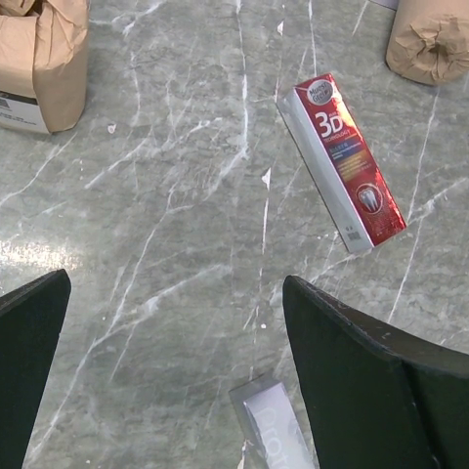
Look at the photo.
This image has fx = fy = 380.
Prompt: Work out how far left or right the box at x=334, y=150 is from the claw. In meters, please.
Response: right by 0.161

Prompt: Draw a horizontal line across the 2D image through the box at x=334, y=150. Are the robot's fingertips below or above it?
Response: below

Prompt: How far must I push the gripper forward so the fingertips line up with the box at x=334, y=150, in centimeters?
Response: 25.8

